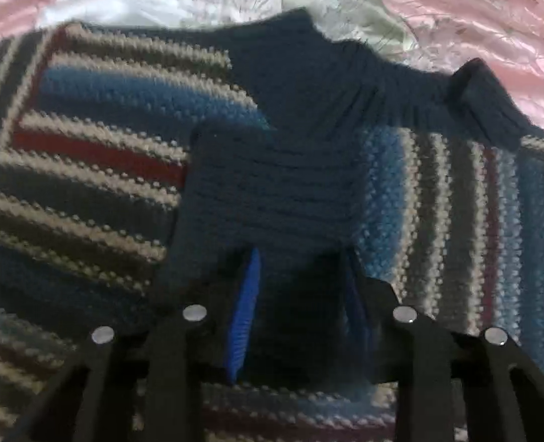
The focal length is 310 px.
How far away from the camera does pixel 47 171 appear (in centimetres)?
11.1

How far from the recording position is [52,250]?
0.351 feet

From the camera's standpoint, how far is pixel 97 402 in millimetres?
51

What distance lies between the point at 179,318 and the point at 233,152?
0.241ft

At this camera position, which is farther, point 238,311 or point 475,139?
point 475,139

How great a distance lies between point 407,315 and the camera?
76mm

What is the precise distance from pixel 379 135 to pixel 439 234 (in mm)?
54

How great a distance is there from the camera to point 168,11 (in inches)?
5.65

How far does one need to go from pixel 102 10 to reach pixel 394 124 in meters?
0.188

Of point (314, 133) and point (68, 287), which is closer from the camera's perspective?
point (68, 287)

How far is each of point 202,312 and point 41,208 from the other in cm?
9.0

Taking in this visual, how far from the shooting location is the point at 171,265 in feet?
0.379

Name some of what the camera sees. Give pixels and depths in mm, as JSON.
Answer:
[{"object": "striped knit sweater", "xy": [46, 179], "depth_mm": 111}, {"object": "collar", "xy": [348, 88], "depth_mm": 142}]

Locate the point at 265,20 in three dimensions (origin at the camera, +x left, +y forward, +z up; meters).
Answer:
(0.006, 0.146, 0.110)

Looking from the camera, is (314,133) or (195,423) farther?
(314,133)

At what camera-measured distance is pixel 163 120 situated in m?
0.127

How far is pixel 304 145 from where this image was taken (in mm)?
131

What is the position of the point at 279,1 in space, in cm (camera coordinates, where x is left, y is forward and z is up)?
(-0.2, 15.0, 13.0)
